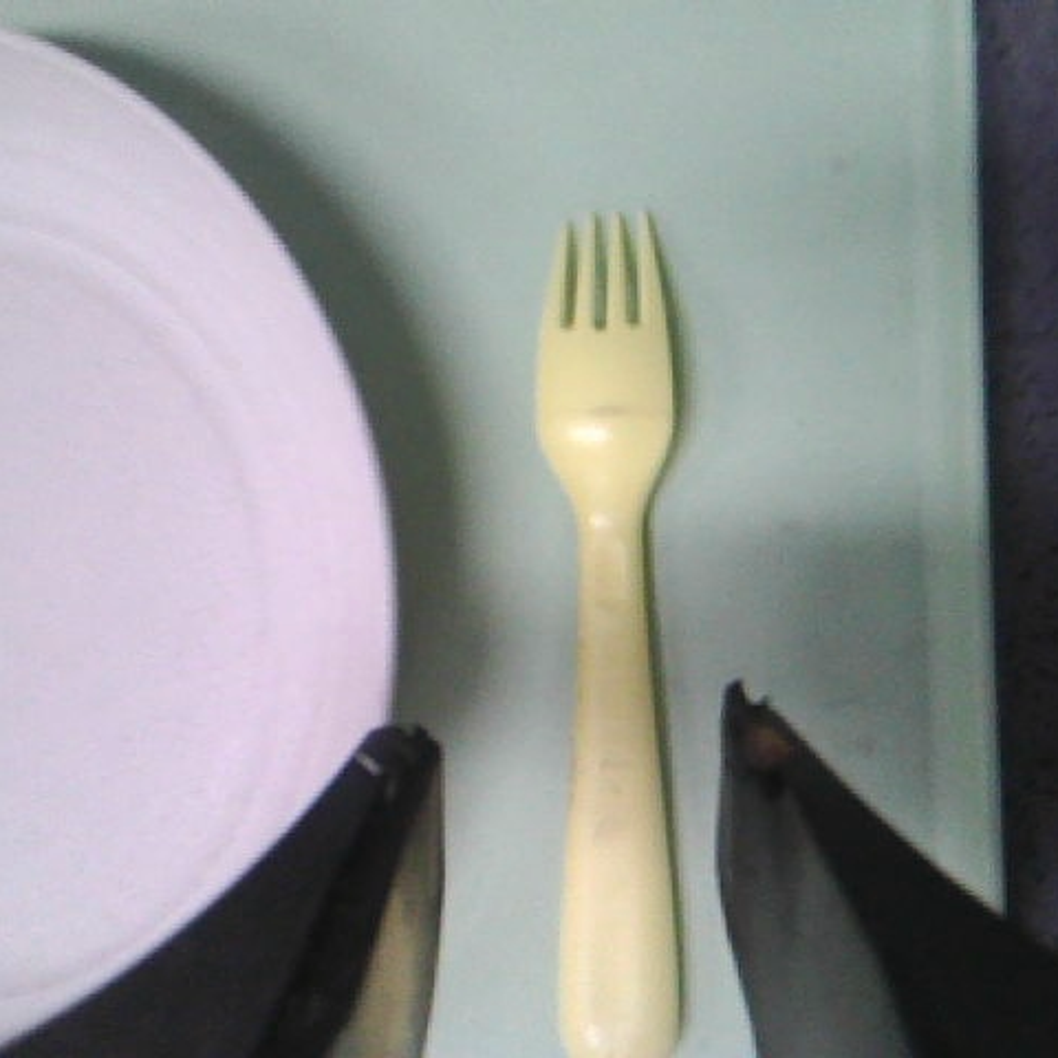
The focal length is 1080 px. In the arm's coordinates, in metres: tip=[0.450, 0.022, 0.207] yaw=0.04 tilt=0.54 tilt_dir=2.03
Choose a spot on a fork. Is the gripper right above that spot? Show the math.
Fork: at (607, 353)
Where the gripper would land: (686, 735)
Gap right in the picture: about -0.010 m
Gap up in the picture: about 0.069 m
Picture right, in the arm's axes = (cos(yaw), sin(yaw)) = (cos(0.04), sin(0.04)) = (0.999, 0.040)
Picture up, in the arm's axes = (-sin(yaw), cos(yaw)) = (-0.040, 0.999)
Move = gap right * picture right + gap up * picture up = -0.010 * (0.999, 0.040) + 0.069 * (-0.040, 0.999) = (-0.013, 0.069) m
Target = tip + move = (0.450, 0.022) + (-0.013, 0.069) = (0.437, 0.091) m
Length of the move = sqrt((-0.013)^2 + 0.069^2) = 0.070 m
Lined up (within 0.02 m)? 0.070 >= 0.02, so no
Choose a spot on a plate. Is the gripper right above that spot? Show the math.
Plate: at (126, 567)
Where the gripper would land: (686, 735)
Gap right in the picture: about -0.111 m
Gap up in the picture: about 0.034 m
Picture right, in the arm's axes = (cos(yaw), sin(yaw)) = (cos(0.04), sin(0.04)) = (0.999, 0.040)
Picture up, in the arm's axes = (-sin(yaw), cos(yaw)) = (-0.040, 0.999)
Move = gap right * picture right + gap up * picture up = -0.111 * (0.999, 0.040) + 0.034 * (-0.040, 0.999) = (-0.112, 0.030) m
Target = tip + move = (0.450, 0.022) + (-0.112, 0.030) = (0.338, 0.052) m
Length of the move = sqrt((-0.112)^2 + 0.030^2) = 0.116 m
Lined up (within 0.02 m)? 0.116 >= 0.02, so no
